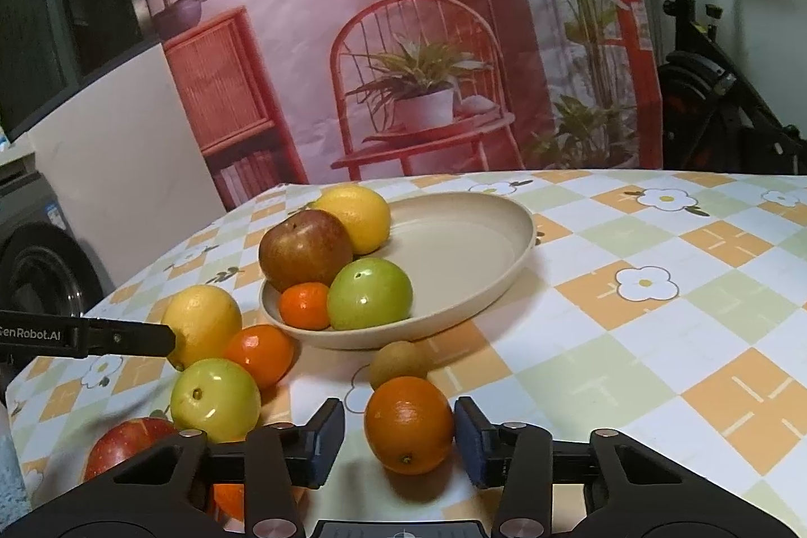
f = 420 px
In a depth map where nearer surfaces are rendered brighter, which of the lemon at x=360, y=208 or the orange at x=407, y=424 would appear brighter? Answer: the orange
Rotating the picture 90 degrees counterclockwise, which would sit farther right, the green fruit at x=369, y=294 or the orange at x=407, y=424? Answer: the orange
